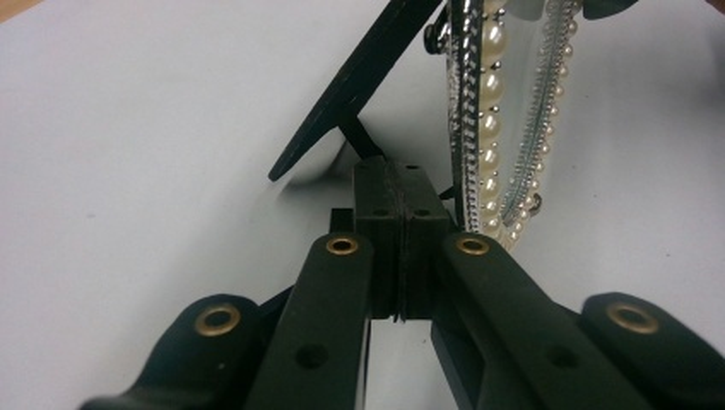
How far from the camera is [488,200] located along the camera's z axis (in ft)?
0.318

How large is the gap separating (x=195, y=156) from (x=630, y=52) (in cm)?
29.6

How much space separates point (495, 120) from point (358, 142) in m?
0.088

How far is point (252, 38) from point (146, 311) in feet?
0.623

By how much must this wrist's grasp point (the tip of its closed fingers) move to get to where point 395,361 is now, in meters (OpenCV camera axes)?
(0.007, 0.061, 0.026)

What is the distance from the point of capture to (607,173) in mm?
191

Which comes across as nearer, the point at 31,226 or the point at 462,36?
the point at 462,36

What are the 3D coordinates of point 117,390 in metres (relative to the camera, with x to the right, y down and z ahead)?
(-0.083, 0.063, 0.124)

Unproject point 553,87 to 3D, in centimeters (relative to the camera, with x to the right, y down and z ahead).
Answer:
(7.0, -4.3, 13.6)

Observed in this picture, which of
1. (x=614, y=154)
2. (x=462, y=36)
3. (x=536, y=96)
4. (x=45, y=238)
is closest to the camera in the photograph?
(x=462, y=36)

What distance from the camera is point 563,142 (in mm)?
203

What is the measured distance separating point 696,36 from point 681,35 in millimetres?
11

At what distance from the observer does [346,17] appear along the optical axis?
0.894ft

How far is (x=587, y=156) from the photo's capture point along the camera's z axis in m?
0.197

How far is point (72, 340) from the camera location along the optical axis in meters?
0.133

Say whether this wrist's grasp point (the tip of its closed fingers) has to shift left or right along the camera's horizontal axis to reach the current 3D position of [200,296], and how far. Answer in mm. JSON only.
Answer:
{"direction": "left", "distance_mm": 68}

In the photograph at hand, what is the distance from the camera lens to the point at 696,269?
6.30 inches

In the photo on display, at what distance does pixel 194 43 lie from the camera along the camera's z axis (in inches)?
9.62

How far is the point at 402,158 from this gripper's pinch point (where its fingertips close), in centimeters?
8.7

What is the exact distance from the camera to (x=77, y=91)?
0.211 meters

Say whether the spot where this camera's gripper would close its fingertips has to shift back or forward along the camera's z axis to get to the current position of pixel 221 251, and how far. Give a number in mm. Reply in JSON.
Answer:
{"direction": "forward", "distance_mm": 49}

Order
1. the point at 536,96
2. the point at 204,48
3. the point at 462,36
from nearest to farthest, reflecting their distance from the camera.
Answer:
the point at 462,36 < the point at 536,96 < the point at 204,48

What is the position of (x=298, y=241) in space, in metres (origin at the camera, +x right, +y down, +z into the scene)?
(-0.028, 0.016, 0.161)

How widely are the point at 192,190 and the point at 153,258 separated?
0.120 ft

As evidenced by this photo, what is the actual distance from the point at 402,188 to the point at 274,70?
6.61 inches

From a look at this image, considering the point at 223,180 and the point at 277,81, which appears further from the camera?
the point at 277,81

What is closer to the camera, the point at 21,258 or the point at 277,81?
the point at 21,258
